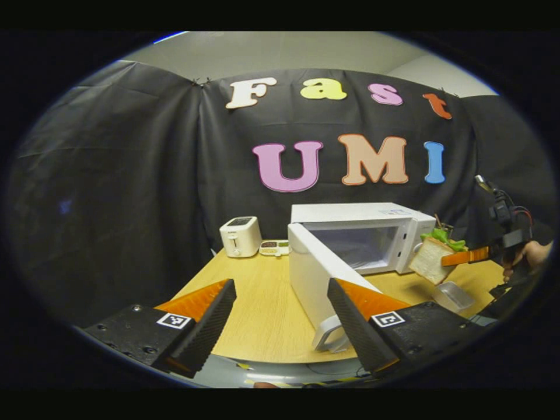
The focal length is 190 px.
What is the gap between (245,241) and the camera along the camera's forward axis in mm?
686

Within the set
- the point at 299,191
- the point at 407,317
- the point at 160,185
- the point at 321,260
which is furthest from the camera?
the point at 299,191

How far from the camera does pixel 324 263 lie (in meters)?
0.24

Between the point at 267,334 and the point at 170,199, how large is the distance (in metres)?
0.69

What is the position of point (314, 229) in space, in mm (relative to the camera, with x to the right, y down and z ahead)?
(87, 55, 458)

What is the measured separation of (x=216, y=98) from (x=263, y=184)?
0.56 metres

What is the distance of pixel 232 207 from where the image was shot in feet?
2.83

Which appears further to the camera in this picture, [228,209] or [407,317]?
[228,209]

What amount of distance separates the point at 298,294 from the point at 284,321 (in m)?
0.09

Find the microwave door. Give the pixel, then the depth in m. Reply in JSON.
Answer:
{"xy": [315, 274], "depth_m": 0.275}

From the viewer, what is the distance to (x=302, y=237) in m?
0.35

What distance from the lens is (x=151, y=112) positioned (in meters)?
0.53

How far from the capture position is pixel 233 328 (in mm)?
324

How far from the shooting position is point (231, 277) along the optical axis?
56.9cm

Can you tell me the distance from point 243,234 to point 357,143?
2.142 feet

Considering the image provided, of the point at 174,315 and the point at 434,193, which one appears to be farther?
the point at 434,193

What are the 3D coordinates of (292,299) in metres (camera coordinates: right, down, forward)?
(0.033, 0.267, 0.438)

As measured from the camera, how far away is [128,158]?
0.49m
